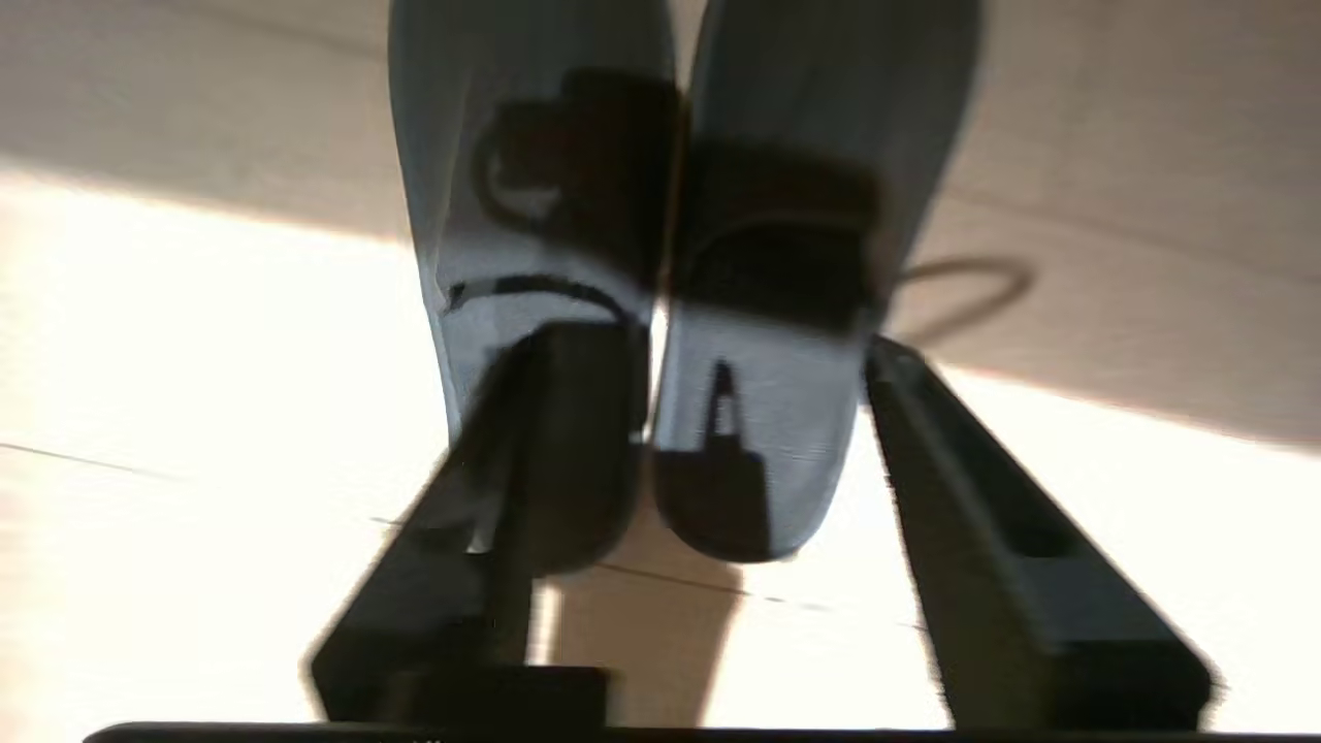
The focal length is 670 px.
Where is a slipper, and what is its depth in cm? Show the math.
Position in the image: (832, 78)
Opposite edges: (674, 260), (894, 285)
Apparent size = √((894 − 674)² + (285 − 260)²) = 221 px
Real size ≈ 9.0 cm
Distance from the camera = focal length × real size / apparent size = 670 × 9.0 / 221 = 27.3 cm
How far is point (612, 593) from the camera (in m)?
0.298
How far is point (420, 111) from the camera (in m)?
0.255
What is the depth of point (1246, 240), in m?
0.273
